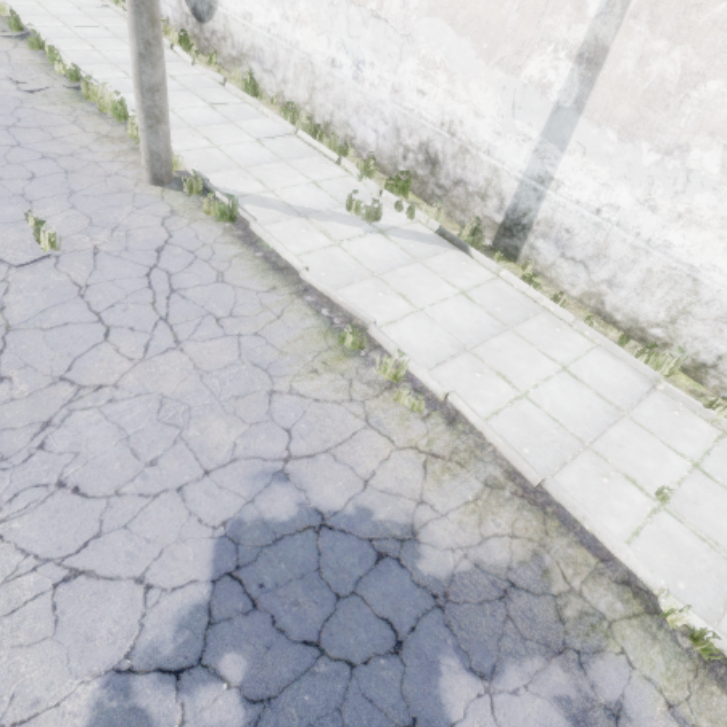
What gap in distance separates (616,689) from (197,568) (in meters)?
3.78

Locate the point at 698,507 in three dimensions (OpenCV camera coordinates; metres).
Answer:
(3.88, 1.69, 6.07)

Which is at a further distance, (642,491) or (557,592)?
(642,491)

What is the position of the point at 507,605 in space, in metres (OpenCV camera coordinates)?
(1.33, 2.26, 4.74)

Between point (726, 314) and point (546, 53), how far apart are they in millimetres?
4573

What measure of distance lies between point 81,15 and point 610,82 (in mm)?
15558

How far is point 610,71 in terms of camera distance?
24.3 ft

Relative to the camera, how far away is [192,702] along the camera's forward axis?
12.1 feet

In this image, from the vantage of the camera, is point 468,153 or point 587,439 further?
point 468,153

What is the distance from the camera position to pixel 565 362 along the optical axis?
763 cm

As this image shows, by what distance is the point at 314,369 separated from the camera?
6505mm

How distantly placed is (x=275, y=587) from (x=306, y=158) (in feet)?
30.1

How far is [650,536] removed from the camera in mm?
5654

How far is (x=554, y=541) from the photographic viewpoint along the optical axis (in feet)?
17.6

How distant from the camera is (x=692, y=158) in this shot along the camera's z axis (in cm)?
705

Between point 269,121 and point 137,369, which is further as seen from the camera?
point 269,121

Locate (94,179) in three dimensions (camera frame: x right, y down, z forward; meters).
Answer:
(-4.65, -3.14, 8.81)

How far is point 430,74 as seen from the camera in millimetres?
9533

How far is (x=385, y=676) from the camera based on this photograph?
4089 millimetres

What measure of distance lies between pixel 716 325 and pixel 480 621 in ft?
18.4

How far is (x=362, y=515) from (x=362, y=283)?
159 inches

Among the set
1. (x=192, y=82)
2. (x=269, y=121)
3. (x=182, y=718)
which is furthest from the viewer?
(x=192, y=82)

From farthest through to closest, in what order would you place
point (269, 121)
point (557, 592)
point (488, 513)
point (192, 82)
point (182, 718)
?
point (192, 82), point (269, 121), point (488, 513), point (557, 592), point (182, 718)
